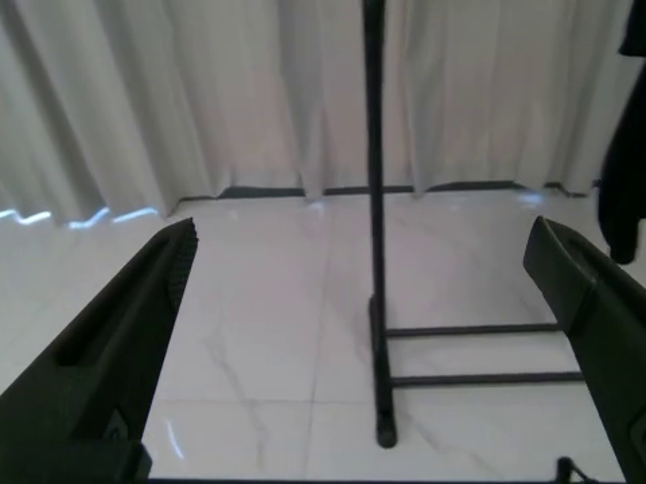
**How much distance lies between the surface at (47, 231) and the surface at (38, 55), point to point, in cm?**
59 cm.

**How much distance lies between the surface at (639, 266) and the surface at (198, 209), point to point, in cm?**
139 cm.

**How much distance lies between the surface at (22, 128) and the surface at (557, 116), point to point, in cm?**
174 cm.

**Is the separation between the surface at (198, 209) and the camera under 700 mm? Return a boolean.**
False

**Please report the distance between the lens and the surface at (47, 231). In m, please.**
1.55 m.

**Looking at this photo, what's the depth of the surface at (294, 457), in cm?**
82 cm.

